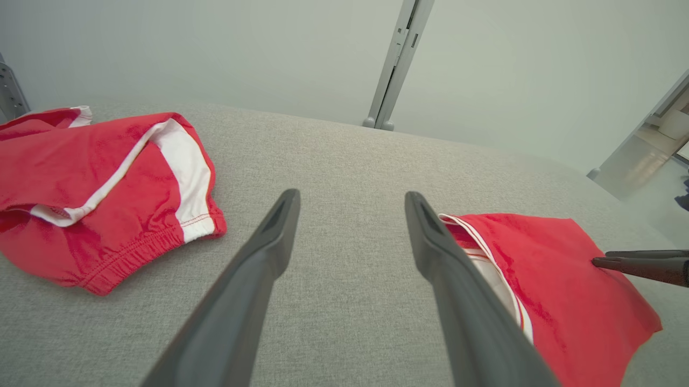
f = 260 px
**What's the distance from my viewpoint to the spot at x=451, y=248?**
3.0 in

**is the spot at x=587, y=104 more distant from the lens than the spot at x=147, y=178**
yep

**what is distance of the spot at x=456, y=136 to the camera**
36.6 in

**The spot at x=176, y=44 nearer to the lens than the spot at x=575, y=362?**
nope

**how far away is the spot at x=98, y=50 from the camera in this shot**
24.5 in

